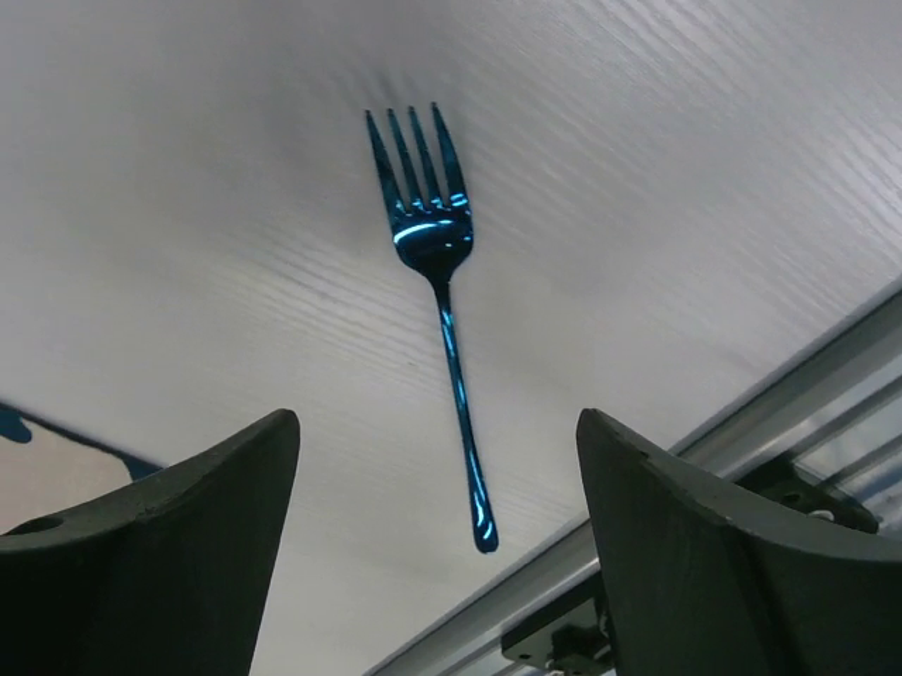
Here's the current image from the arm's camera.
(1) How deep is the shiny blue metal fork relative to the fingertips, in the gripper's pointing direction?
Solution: About 48mm.
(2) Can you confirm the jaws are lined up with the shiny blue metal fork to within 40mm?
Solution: Yes.
